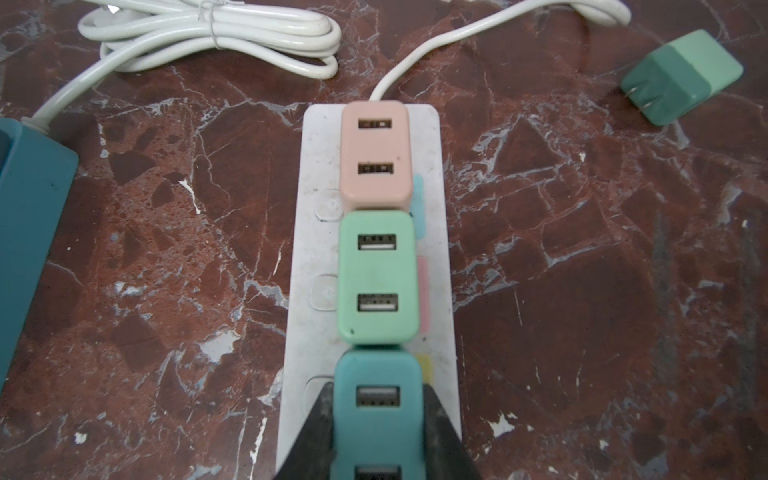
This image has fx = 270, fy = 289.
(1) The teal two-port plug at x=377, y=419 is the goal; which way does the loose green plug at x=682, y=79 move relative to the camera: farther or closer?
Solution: closer
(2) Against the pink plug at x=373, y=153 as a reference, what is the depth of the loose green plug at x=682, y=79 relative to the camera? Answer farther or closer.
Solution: farther
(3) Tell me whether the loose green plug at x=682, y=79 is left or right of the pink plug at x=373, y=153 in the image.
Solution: right
